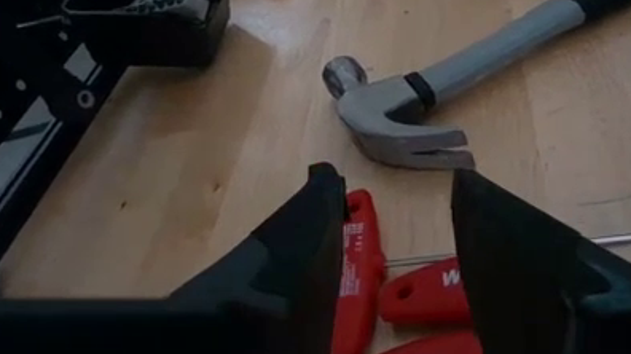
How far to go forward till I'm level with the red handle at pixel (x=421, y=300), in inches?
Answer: 2.5in.
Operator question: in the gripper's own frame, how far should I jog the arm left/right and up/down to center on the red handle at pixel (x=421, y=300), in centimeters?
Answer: Right by 1.8cm / down by 8.3cm.
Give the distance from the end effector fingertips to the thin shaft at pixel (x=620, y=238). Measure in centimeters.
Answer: 13.2cm.
